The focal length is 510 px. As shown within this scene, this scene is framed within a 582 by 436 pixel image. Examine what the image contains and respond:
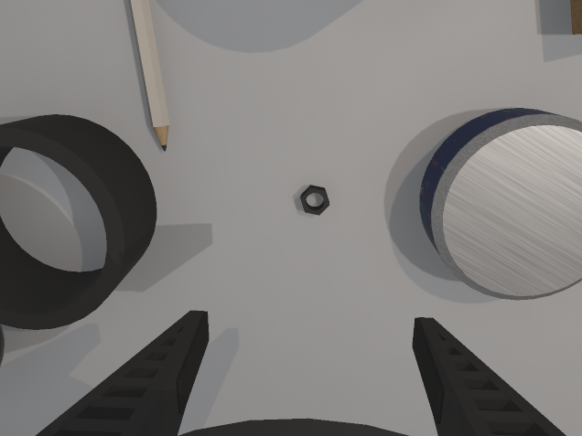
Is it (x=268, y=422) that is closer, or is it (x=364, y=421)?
(x=268, y=422)

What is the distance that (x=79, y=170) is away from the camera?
0.210 metres

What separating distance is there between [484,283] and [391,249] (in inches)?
2.00

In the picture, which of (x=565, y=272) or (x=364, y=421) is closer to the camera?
(x=565, y=272)

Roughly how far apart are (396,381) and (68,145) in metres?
0.209

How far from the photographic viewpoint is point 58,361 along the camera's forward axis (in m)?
0.294

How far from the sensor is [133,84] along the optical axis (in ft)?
0.805

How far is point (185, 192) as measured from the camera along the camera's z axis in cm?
26.1

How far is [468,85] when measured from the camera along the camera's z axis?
240 mm

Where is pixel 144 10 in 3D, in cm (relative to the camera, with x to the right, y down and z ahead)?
(-6.5, -9.2, 22.8)

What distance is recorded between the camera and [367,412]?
0.296 metres

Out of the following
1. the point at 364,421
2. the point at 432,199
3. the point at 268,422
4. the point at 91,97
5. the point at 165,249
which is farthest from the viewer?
the point at 364,421

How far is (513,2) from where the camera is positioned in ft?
0.749

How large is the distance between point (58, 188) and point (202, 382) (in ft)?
0.436

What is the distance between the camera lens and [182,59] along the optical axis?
9.50 inches

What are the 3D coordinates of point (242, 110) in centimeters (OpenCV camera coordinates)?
(-2.3, -5.2, 24.7)

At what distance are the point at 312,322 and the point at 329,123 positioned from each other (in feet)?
0.353

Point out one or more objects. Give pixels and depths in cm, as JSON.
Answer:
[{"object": "nut", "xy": [315, 209], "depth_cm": 25.5}, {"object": "can", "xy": [509, 203], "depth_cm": 22.0}]
